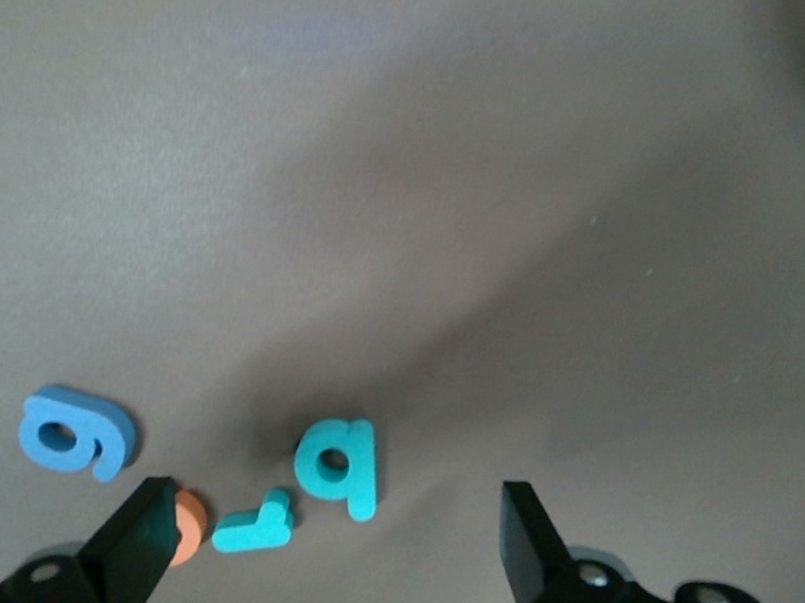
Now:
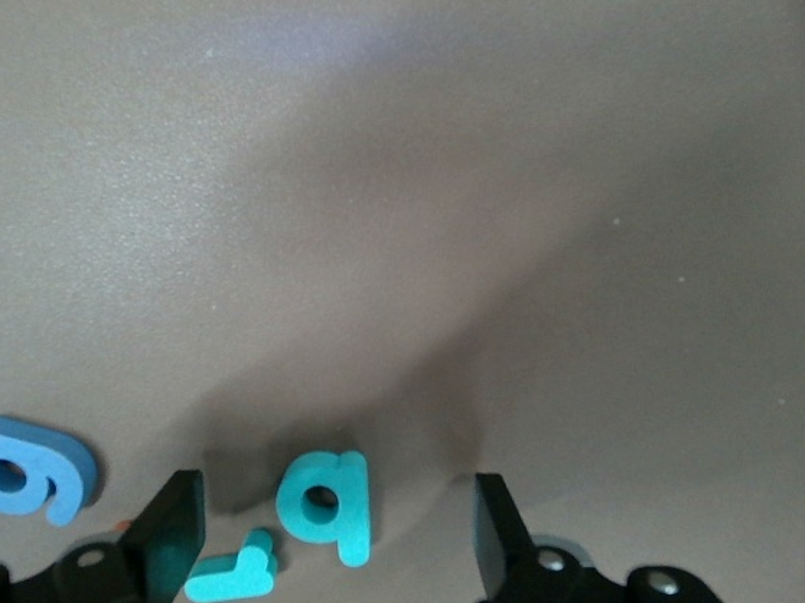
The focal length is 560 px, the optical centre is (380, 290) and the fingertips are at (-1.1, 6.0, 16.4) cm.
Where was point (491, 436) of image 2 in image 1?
[484, 407]
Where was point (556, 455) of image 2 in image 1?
[541, 425]
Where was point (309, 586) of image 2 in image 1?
[322, 538]
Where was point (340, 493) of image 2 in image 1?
[350, 456]
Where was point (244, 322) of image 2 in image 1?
[269, 305]
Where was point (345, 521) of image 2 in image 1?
[354, 481]
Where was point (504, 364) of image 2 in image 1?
[496, 344]
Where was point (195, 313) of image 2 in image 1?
[226, 297]
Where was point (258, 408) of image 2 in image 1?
[280, 381]
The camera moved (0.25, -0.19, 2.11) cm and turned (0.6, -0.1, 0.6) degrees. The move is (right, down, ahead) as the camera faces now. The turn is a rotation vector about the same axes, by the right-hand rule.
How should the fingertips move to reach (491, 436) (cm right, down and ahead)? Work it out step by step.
Match in image 1: (484, 407)
Lens distortion: small
Without the rotation = (484, 407) rotated by (-0.6, 0.1, -0.6) degrees = (486, 412)
Disparity in y = 412 - 436 = -24 px
Pixels from centre = 412 - 290 = 122 px
Depth = (focal length · move down - pixels from centre · move ahead) / disparity = (560 · (-0.19) - 122 · 2.11) / (-24) = (-106.4 - 257.42) / (-24) = -363.82 / (-24) = 15.2 cm
Right of the camera = (x - centre x) · depth / focal length = (491 - 380) · 15.2 / 560 = 3.0 cm
Down from the camera = (y - centre y) · depth / focal length = (436 - 290) · 15.2 / 560 = 4.0 cm
Offset = (right, down, depth) - fingertips = (3.0, 4.0, 15.2) - (-1.1, 6.0, 16.4) = (4.1, -2.0, -1.2) cm
Between the fingers? no
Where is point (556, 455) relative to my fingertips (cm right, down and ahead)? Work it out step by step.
Match in image 1: (541, 425)
Lens distortion: small
Without the rotation = (541, 425) rotated by (-0.6, 0.1, -0.6) degrees = (544, 430)
Disparity in y = 430 - 455 = -25 px
Pixels from centre = 430 - 290 = 140 px
Depth = (focal length · move down - pixels from centre · move ahead) / disparity = (560 · (-0.19) - 140 · 2.11) / (-25) = (-106.4 - 295.4) / (-25) = -401.8 / (-25) = 16.1 cm
Right of the camera = (x - centre x) · depth / focal length = (556 - 380) · 16.1 / 560 = 5.1 cm
Down from the camera = (y - centre y) · depth / focal length = (455 - 290) · 16.1 / 560 = 4.7 cm
Offset = (right, down, depth) - fingertips = (5.1, 4.7, 16.1) - (-1.1, 6.0, 16.4) = (6.2, -1.3, -0.3) cm
Between the fingers? no
